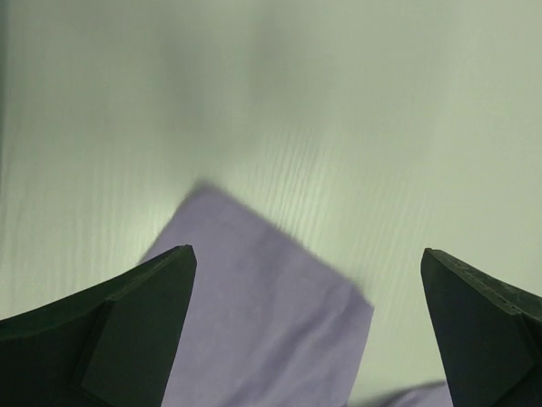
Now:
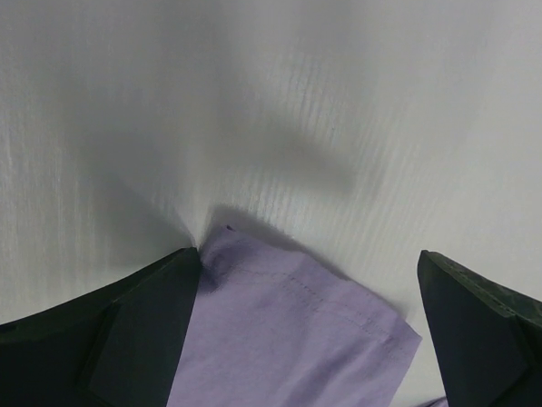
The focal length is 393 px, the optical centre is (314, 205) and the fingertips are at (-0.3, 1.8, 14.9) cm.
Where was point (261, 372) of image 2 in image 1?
[238, 332]
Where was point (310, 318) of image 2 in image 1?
[278, 283]
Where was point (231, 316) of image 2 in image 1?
[214, 273]
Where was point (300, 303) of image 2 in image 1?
[268, 268]
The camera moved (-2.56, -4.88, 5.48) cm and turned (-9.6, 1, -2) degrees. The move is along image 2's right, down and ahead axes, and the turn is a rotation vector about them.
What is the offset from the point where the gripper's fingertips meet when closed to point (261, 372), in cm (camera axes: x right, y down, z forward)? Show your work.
Same point in image 1: (238, 332)
Lens distortion: small
Without the rotation = (238, 332) rotated by (9.6, -1, 2) degrees = (231, 260)
Disparity in y = 260 - 372 = -112 px
Pixels from centre = 260 - 205 = 55 px
Depth = (focal length * move down - pixels from centre * move ahead) / disparity = (393 * (-4.88) - 55 * 5.48) / (-112) = (-1917.84 - 301.4) / (-112) = -2219.24 / (-112) = 19.8 cm
Right of the camera = (x - centre x) * depth / focal length = (261 - 314) * 19.8 / 393 = -2.7 cm
Down from the camera = (y - centre y) * depth / focal length = (372 - 205) * 19.8 / 393 = 8.4 cm
Offset = (right, down, depth) - fingertips = (-2.7, 8.4, 19.8) - (-0.3, 1.8, 14.9) = (-2.4, 6.6, 4.9) cm
Would closing now pinch that exact spot? no
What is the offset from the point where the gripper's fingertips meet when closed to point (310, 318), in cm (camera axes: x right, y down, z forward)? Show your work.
Same point in image 1: (278, 283)
Lens distortion: small
Without the rotation = (278, 283) rotated by (9.6, -1, 2) degrees = (270, 215)
Disparity in y = 215 - 318 = -103 px
Pixels from centre = 215 - 205 = 10 px
Depth = (focal length * move down - pixels from centre * move ahead) / disparity = (393 * (-4.88) - 10 * 5.48) / (-103) = (-1917.84 - 54.8) / (-103) = -1972.64 / (-103) = 19.2 cm
Right of the camera = (x - centre x) * depth / focal length = (310 - 314) * 19.2 / 393 = -0.2 cm
Down from the camera = (y - centre y) * depth / focal length = (318 - 205) * 19.2 / 393 = 5.5 cm
Offset = (right, down, depth) - fingertips = (-0.2, 5.5, 19.2) - (-0.3, 1.8, 14.9) = (0.1, 3.7, 4.3) cm
Would closing now pinch that exact spot? no
